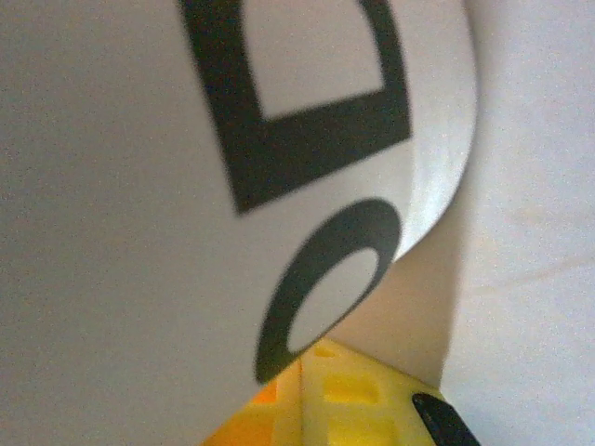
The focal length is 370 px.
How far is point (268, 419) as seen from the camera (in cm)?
5.8

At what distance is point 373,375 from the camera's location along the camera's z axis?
0.071 metres

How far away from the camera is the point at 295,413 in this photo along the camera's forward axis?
0.192 ft

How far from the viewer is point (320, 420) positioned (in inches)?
2.24

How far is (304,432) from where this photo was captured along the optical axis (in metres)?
0.055

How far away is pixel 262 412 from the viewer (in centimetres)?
6.0

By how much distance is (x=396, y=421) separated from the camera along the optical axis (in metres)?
0.059

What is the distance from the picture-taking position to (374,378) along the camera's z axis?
71mm

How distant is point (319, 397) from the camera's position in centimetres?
6.4
